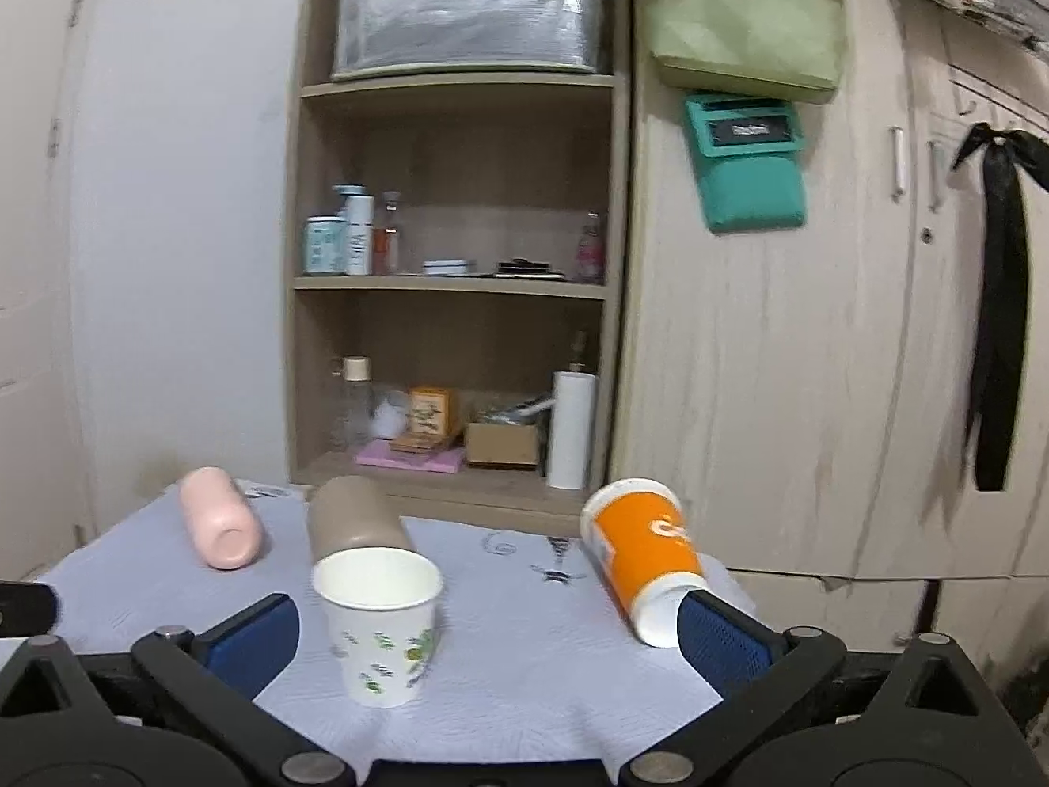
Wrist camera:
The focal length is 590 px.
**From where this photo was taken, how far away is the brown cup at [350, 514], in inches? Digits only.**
17.0

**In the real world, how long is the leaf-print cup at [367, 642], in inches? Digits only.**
3.8

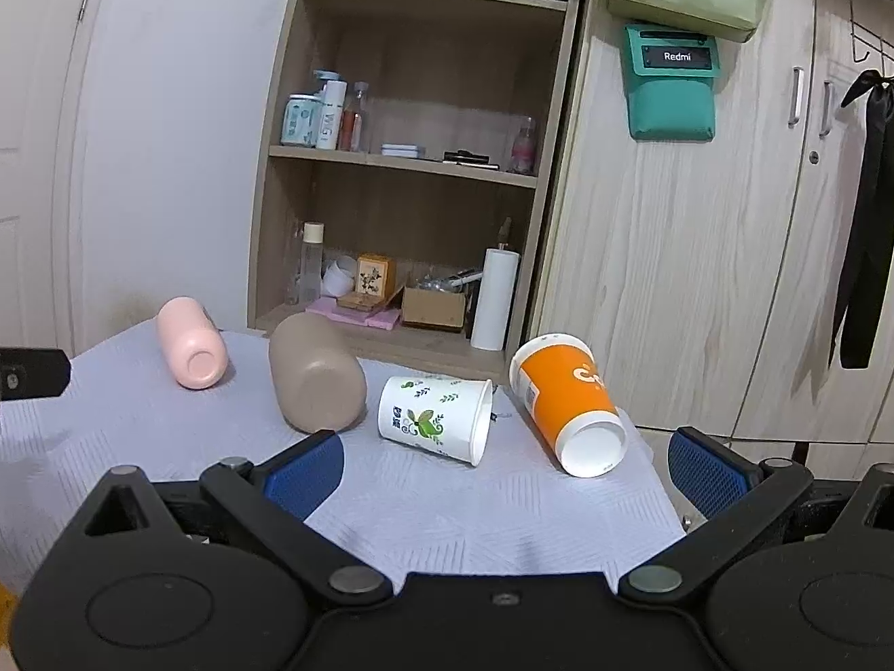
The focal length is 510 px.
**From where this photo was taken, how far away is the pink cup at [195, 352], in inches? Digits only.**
15.4

